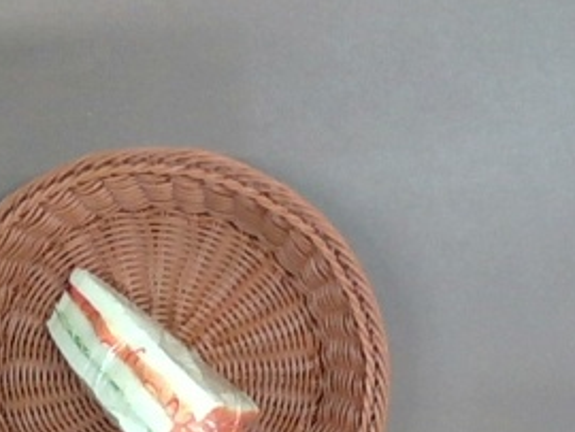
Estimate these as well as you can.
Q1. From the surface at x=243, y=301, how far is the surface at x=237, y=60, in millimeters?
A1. My estimate is 161 millimetres.

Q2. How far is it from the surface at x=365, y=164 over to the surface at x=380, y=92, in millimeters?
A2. Straight line: 49 millimetres.

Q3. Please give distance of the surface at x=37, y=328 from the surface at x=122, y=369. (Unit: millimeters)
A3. They're about 106 millimetres apart.

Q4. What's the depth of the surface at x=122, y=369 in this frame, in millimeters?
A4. About 467 millimetres.

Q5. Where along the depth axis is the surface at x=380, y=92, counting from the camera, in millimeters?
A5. 580 millimetres or so.

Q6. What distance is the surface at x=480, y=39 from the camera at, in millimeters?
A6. That's 588 millimetres.

